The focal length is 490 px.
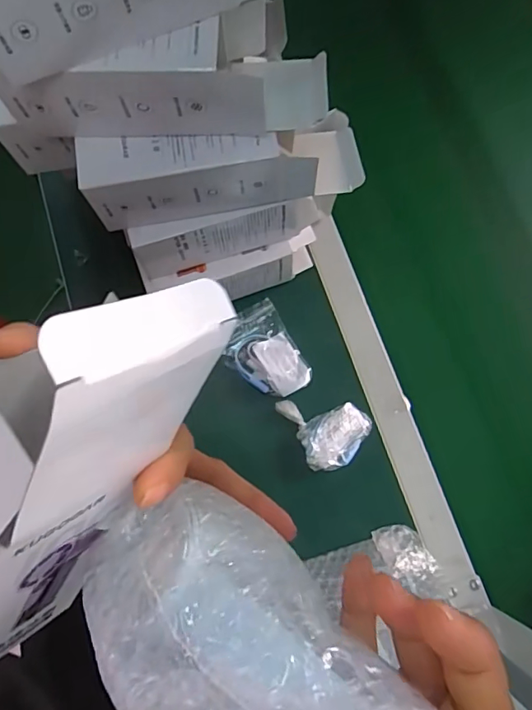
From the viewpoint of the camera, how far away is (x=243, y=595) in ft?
0.52

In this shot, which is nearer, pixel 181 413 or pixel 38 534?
pixel 38 534

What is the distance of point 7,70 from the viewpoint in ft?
1.04

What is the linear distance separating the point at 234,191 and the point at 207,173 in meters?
0.04

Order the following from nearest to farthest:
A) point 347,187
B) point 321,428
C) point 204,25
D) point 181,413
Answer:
point 181,413 < point 204,25 < point 347,187 < point 321,428

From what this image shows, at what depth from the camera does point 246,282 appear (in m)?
0.56

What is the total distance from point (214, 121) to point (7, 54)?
14.2cm

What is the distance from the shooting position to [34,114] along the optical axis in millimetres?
374

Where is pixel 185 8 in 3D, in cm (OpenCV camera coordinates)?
(-5.3, -23.0, 32.1)

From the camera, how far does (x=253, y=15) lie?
0.35m

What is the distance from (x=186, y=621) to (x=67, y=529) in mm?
56

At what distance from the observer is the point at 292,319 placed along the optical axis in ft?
1.89

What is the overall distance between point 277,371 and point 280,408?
0.04 metres

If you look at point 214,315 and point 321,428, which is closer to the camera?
point 214,315

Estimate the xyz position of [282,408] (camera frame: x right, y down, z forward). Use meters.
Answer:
(0.019, 0.059, 0.546)

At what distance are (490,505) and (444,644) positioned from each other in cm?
52.3

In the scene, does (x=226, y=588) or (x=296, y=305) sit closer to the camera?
(x=226, y=588)

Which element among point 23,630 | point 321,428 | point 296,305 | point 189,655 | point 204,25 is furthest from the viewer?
point 296,305

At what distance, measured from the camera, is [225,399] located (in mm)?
570

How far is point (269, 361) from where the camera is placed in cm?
55.2

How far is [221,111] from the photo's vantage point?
36.5 cm

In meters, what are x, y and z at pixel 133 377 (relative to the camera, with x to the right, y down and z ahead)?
(-0.036, 0.006, 0.133)

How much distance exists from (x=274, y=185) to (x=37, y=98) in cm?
19.2
